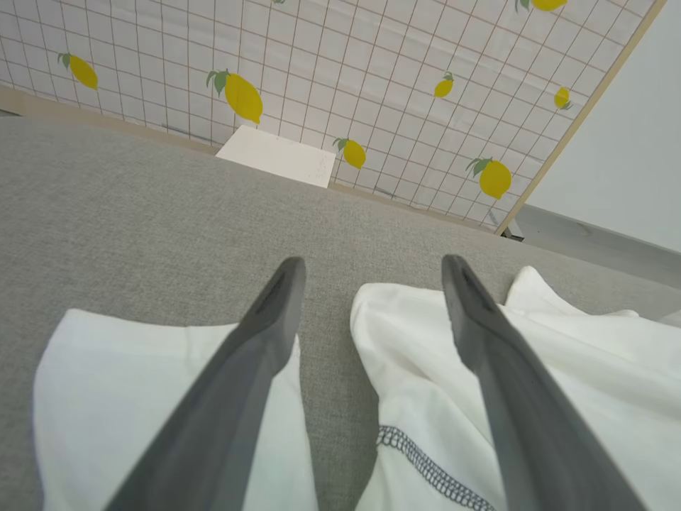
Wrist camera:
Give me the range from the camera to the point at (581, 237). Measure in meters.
1.112m
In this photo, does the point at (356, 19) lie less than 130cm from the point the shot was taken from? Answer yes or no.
Yes
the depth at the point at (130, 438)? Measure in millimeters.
133mm
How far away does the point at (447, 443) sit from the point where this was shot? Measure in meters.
0.146m
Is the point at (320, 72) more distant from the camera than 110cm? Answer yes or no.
No
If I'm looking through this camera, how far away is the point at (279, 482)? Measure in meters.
0.133m
